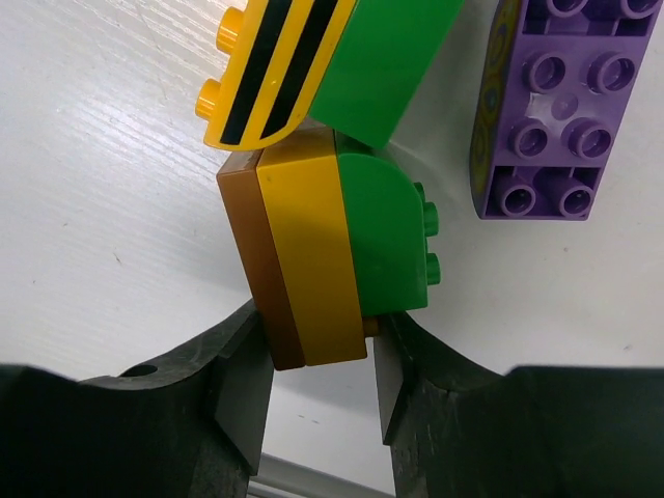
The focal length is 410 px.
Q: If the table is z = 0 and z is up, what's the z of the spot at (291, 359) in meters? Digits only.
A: 0.033
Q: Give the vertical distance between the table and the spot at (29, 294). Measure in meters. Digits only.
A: 0.000
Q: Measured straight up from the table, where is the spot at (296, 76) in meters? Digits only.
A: 0.031
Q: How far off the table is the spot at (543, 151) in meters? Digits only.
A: 0.021
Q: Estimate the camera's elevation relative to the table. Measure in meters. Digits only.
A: 0.122
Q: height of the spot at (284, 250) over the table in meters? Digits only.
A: 0.031
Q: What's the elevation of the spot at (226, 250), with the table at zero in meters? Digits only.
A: 0.000
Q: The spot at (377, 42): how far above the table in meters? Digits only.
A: 0.031
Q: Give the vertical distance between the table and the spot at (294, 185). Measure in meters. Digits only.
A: 0.030
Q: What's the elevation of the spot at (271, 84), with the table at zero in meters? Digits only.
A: 0.031
